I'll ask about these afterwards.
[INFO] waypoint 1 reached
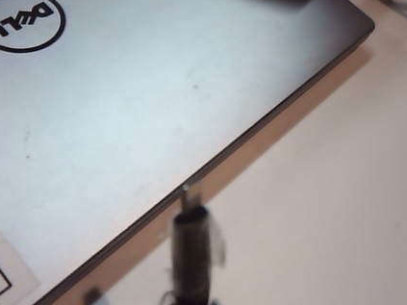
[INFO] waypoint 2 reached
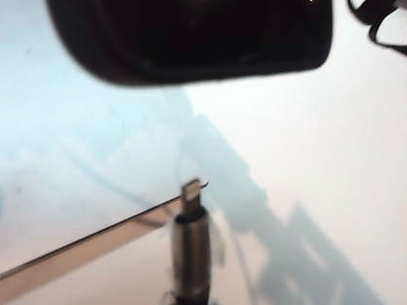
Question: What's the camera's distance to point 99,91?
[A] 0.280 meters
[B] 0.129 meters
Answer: [A]

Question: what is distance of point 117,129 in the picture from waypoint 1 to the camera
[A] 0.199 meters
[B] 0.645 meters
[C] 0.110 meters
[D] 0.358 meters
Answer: [A]

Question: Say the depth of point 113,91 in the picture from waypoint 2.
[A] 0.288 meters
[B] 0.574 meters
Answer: [A]

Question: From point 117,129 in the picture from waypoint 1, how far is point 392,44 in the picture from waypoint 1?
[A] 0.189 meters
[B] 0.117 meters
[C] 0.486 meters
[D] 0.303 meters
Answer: [A]

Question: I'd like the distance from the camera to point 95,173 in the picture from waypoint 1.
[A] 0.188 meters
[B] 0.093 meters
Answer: [A]

